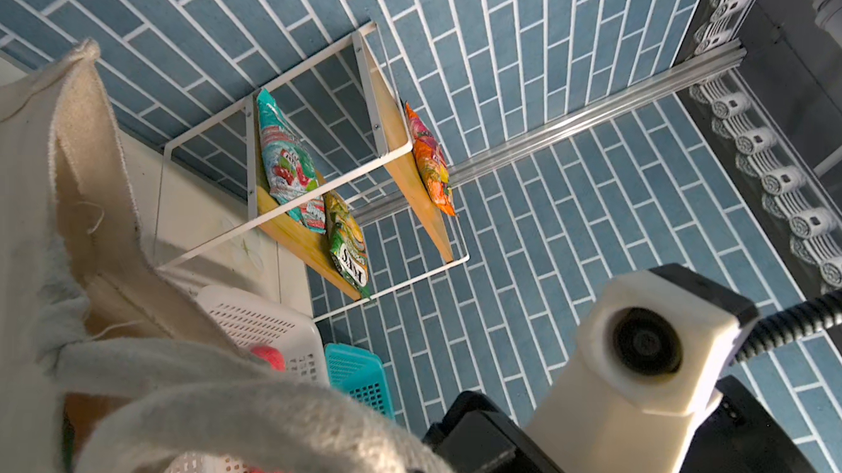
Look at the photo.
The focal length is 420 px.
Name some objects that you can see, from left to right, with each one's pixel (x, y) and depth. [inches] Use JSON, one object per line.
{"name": "green snack bag", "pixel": [290, 172], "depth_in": 21.5}
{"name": "green snack bag", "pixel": [345, 238], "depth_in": 26.4}
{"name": "teal plastic basket", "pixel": [356, 372], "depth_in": 34.6}
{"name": "white metal shelf rack", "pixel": [391, 136], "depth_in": 19.1}
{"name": "orange snack bag", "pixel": [428, 156], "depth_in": 25.2}

